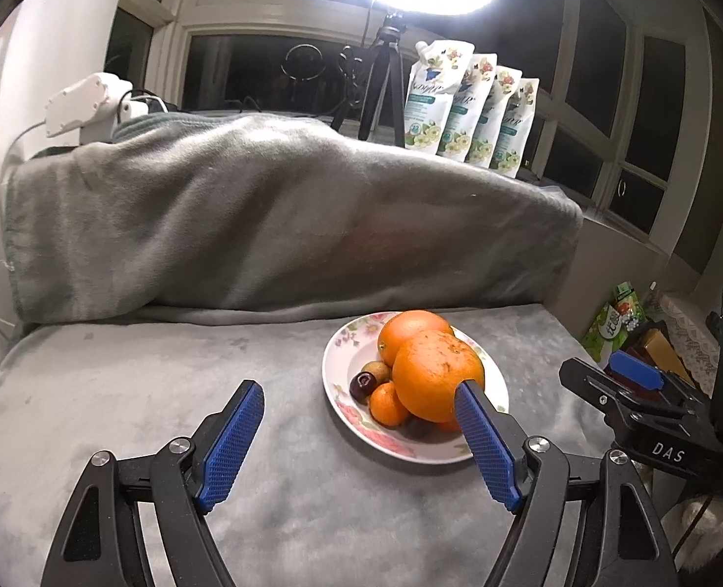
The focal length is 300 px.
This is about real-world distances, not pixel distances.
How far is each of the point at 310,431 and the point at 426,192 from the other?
0.869 ft

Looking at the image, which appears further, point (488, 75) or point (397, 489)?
point (488, 75)

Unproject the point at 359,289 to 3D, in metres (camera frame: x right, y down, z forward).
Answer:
(-0.003, -0.005, 0.361)

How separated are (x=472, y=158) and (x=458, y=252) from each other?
26.4 centimetres

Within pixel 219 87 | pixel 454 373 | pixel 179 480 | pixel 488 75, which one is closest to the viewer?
pixel 179 480

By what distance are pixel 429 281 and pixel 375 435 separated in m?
0.234

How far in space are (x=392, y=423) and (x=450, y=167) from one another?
0.901 ft

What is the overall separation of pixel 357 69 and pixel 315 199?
0.588 feet

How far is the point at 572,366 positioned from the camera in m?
0.145

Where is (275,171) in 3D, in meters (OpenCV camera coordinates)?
(-0.078, -0.113, 0.254)

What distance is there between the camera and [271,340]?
305mm

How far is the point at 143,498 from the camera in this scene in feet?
0.181

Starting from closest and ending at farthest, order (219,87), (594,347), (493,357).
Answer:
(493,357), (594,347), (219,87)

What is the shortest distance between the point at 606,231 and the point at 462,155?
35.3 cm

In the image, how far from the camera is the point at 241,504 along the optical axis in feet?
0.530

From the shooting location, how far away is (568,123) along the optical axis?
43.25 inches

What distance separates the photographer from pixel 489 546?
15.1 centimetres

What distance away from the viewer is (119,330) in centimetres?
25.6

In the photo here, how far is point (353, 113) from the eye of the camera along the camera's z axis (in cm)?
33.8

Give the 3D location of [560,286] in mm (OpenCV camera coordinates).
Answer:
(392, -18, 504)

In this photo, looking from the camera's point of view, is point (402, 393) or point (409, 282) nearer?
point (402, 393)

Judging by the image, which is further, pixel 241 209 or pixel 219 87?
pixel 219 87

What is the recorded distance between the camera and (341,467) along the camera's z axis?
0.205m
